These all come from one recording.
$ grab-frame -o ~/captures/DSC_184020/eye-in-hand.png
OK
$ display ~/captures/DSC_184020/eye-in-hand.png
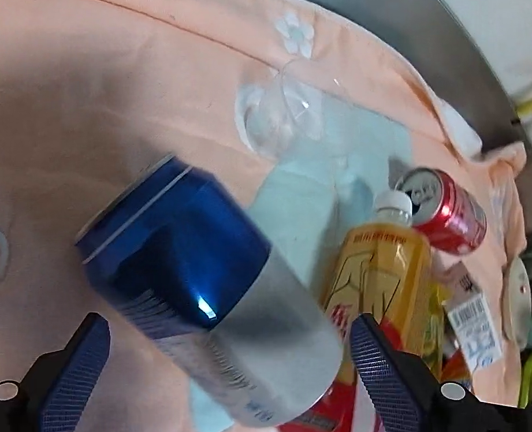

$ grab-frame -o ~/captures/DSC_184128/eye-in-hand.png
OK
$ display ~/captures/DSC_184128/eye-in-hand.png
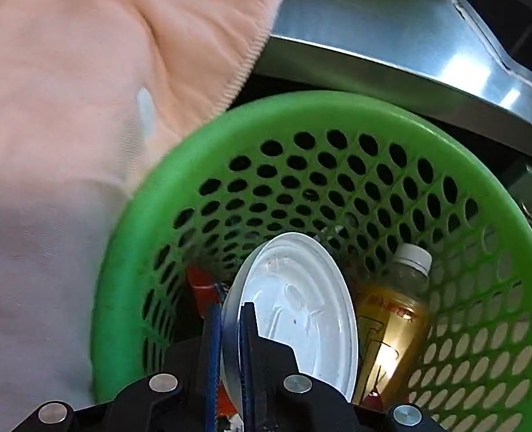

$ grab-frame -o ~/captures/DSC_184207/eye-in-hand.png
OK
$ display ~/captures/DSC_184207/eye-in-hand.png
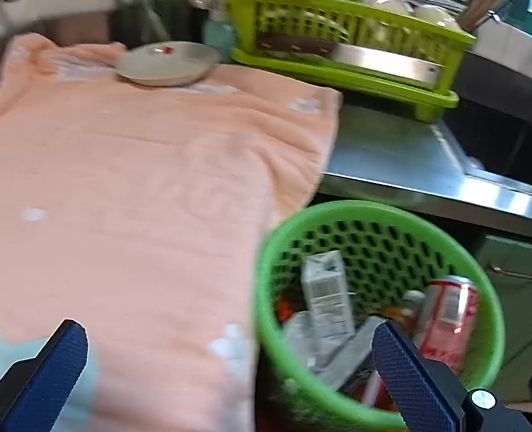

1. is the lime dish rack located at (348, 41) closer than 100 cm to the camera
Yes
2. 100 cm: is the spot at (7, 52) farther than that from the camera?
No
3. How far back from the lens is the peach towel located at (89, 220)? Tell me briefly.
Roughly 29.4 cm.
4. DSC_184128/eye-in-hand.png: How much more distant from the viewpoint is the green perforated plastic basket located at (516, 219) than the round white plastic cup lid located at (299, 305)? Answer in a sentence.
The gap is 4.5 cm.
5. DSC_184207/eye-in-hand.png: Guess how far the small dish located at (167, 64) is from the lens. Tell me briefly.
Approximately 58.3 cm.
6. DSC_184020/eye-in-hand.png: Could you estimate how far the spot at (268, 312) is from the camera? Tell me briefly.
Close to 12.1 cm.
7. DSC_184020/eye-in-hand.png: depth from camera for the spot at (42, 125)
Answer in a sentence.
Its depth is about 14.3 cm.
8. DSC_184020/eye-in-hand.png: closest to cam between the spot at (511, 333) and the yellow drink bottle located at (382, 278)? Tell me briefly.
Going with the yellow drink bottle located at (382, 278).
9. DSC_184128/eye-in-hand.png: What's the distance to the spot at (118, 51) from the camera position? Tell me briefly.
Roughly 13.7 cm from the viewpoint.
